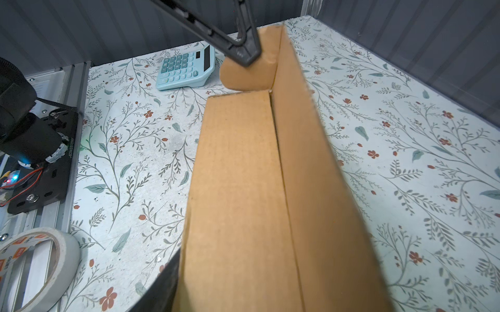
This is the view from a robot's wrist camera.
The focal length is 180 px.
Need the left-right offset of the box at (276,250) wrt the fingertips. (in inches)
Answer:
Right: 0.5 in.
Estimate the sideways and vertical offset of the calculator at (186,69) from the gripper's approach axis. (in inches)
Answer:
Left: 5.3 in; up: 2.7 in.
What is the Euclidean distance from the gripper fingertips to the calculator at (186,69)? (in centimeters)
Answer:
41.5 cm.
